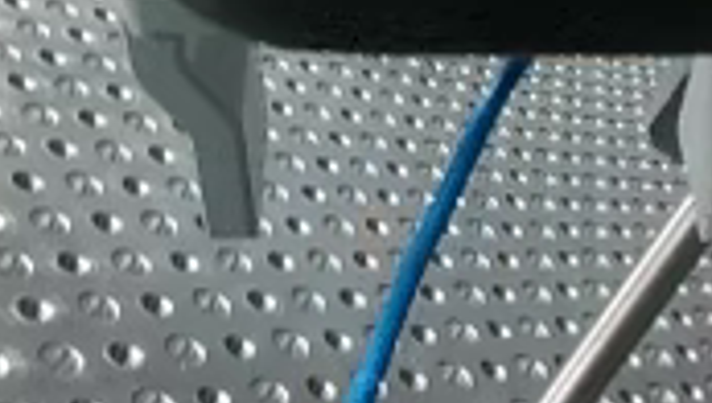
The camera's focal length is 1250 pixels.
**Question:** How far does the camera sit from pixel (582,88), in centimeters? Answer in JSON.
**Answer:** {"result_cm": 52.9}

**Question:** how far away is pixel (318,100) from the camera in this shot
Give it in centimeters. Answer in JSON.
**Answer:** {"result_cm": 39.5}

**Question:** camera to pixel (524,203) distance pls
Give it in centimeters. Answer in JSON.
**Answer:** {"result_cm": 40.3}

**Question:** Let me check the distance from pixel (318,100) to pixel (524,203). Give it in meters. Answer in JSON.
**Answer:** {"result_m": 0.074}

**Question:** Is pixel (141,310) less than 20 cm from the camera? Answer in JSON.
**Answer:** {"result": false}

